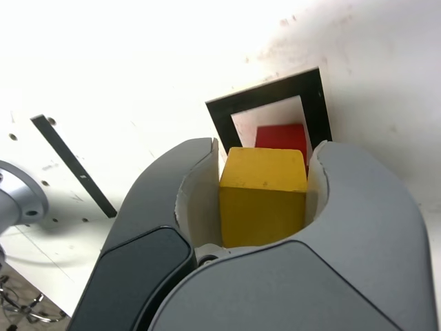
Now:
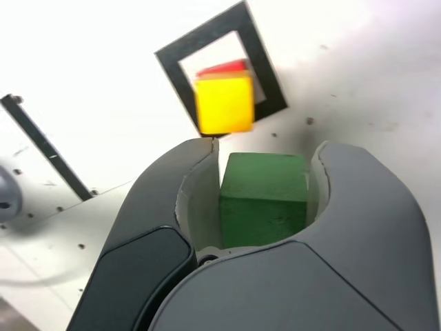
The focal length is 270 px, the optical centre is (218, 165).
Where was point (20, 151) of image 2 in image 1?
[50, 166]
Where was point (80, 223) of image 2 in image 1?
[104, 234]
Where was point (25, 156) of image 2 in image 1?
[55, 171]
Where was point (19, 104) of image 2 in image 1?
[53, 126]
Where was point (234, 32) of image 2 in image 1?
[298, 98]
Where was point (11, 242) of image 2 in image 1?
[34, 237]
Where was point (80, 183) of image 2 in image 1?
[106, 202]
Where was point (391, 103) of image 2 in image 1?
out of view
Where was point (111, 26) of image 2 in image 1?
[161, 69]
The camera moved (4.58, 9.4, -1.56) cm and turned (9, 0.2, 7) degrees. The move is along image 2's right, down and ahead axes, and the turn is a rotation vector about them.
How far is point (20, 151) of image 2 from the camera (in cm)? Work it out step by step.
In image 1: (50, 166)
Lens distortion: small
With the camera's turn undone = (50, 166) rotated by (-9, -0.2, -7) degrees = (49, 230)
Parallax in y = 230 - 151 = 79 px
Pixels from centre = 230 - 165 = 65 px
Depth = (focal length * move down - pixels from centre * move ahead) / parallax = (270 * 9.4 - 65 * (-1.56)) / 79 = (2538 - (-101.4)) / 79 = 2639.4 / 79 = 33.4 cm
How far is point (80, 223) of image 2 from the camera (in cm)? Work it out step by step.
In image 1: (104, 234)
Lens distortion: small
With the camera's turn undone = (104, 234) rotated by (-9, -0.2, -7) degrees = (109, 296)
Parallax in y = 296 - 223 = 73 px
Pixels from centre = 296 - 165 = 131 px
Depth = (focal length * move down - pixels from centre * move ahead) / parallax = (270 * 9.4 - 131 * (-1.56)) / 73 = (2538 - (-204.36)) / 73 = 2742.36 / 73 = 37.6 cm
